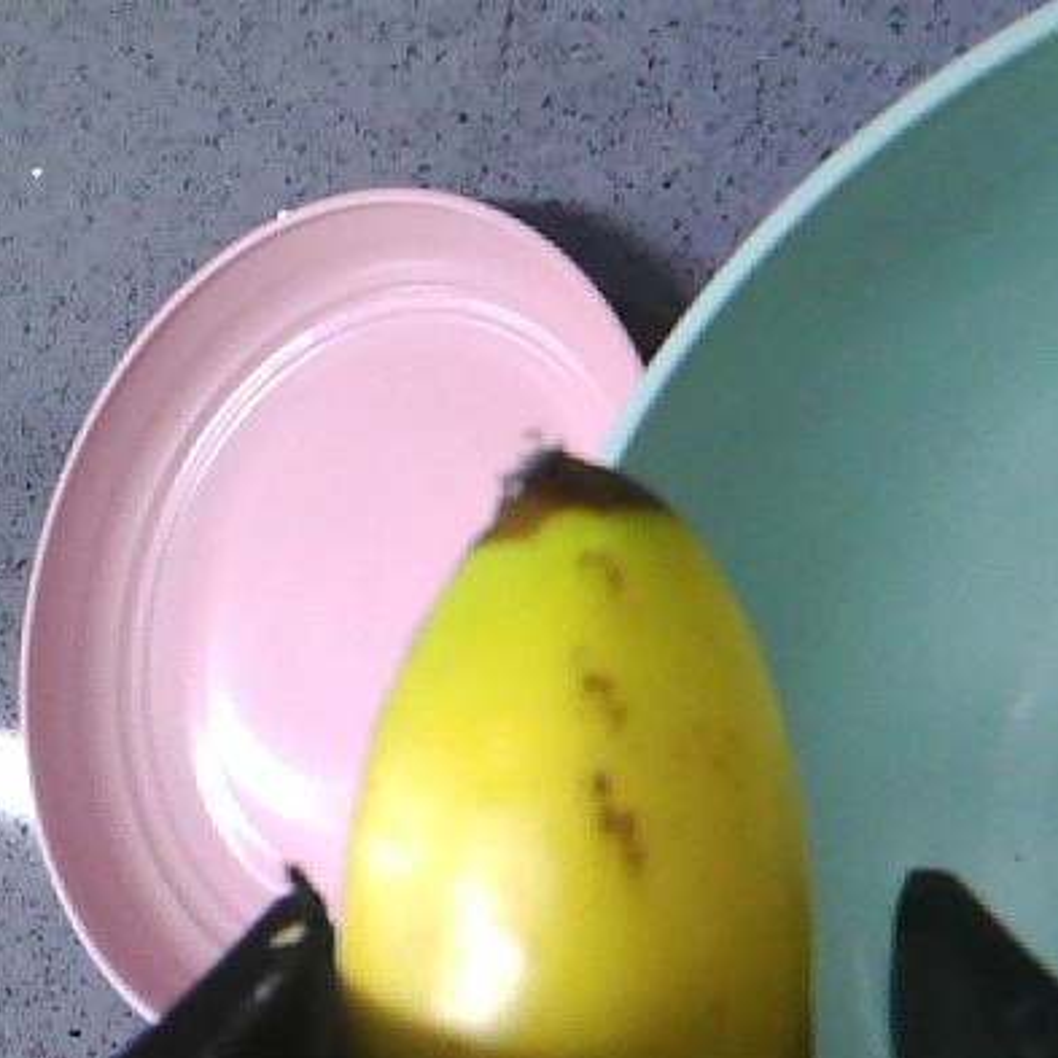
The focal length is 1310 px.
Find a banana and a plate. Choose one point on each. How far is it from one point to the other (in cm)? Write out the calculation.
Banana: pixel (574, 930), depth ≈ 9.2 cm
Plate: pixel (289, 464), depth ≈ 34.6 cm
Difference in the image plane ≈ 10.0 cm
Depth difference = 34.6 - 9.2 = 25.4 cm
Straight-line distance = √(difference in the image plane² + depth difference²) = √(10.0² + 25.4²) = 27.3 cm
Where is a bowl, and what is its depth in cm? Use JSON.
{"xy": [1048, 429], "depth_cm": 20.3}
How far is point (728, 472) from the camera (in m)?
0.199
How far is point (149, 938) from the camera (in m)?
0.327
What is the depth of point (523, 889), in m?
0.093
